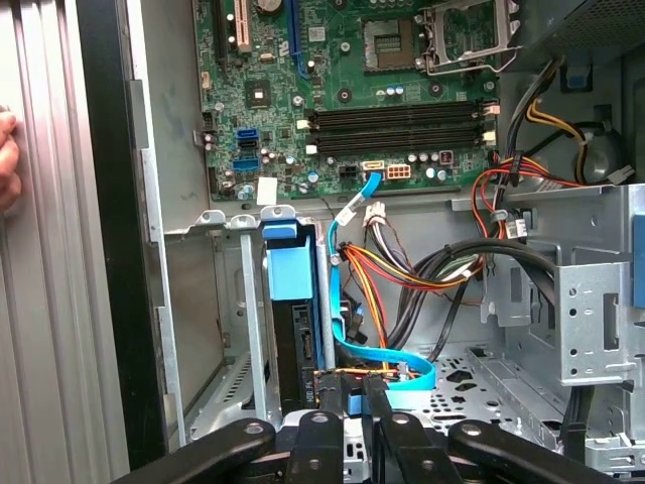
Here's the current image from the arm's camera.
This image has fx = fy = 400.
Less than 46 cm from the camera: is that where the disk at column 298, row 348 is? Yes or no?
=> yes
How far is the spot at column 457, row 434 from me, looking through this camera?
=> The depth is 10.1 cm.
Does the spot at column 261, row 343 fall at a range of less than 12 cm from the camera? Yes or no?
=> no
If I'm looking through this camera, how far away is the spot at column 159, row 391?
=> It's roughly 19.6 cm from the lens.
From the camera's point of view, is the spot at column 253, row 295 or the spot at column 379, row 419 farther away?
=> Looks like the spot at column 253, row 295.
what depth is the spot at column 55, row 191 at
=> 36.6 cm, roughly.
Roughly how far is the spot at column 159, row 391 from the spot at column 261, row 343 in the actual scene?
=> Roughly 5.5 cm in a straight line.
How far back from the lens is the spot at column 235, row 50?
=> I'd estimate 33.5 cm.
